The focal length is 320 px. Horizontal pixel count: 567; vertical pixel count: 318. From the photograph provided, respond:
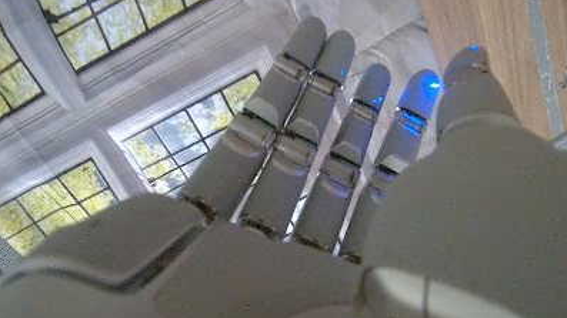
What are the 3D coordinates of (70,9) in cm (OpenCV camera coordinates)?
(-31.4, -20.8, 53.3)

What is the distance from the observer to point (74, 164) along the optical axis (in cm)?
62.0

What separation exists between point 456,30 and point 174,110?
453mm

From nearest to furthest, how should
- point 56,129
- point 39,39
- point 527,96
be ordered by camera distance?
point 527,96
point 39,39
point 56,129

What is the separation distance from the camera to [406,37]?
0.527 m

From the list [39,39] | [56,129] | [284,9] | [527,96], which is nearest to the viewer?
[527,96]

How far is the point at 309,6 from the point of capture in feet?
1.652

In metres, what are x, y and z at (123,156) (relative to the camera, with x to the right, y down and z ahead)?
(-0.275, -0.004, 0.603)

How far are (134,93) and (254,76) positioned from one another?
19.7 centimetres

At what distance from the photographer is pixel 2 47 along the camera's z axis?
0.565 metres

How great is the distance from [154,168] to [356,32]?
1.362ft

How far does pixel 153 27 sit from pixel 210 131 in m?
0.168

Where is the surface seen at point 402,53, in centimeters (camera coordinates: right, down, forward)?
(20.7, -16.9, 53.2)

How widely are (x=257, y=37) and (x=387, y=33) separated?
216mm

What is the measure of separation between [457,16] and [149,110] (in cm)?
49.3

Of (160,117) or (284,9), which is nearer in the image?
(284,9)

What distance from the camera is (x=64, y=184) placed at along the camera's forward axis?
63.6cm

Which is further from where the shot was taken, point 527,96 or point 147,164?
point 147,164

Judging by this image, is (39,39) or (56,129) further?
(56,129)

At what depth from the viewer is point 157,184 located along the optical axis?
61.5cm

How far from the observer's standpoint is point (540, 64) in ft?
0.962

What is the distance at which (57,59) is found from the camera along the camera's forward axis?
0.556 m

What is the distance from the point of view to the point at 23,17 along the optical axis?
0.545 meters
